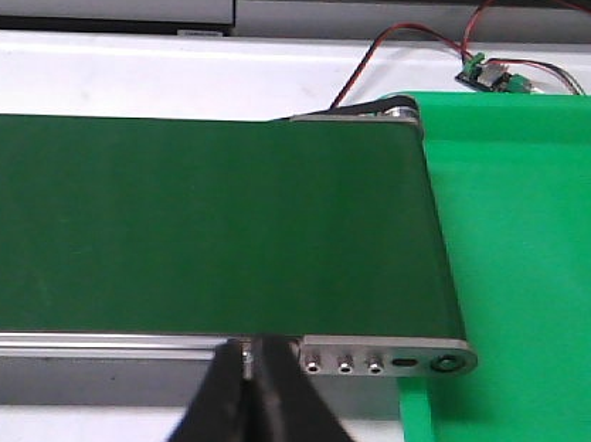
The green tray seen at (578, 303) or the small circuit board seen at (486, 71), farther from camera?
small circuit board
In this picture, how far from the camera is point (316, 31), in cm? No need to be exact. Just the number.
58
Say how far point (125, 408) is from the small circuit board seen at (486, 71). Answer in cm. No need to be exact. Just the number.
37
